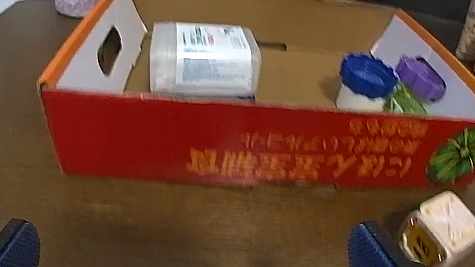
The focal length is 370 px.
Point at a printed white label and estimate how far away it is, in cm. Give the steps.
Pixel: (204, 59)
Opposite edges: (176, 57), (251, 61)
Apparent size = √((251 - 176)² + (61 - 57)²) = 75 px
Real size ≈ 5.4 cm
Depth = focal length · real size / apparent size = 370 · 5.4 / 75 = 26.6 cm
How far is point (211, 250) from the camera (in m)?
0.20
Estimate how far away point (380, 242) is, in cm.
8.9
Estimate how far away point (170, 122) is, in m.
0.20
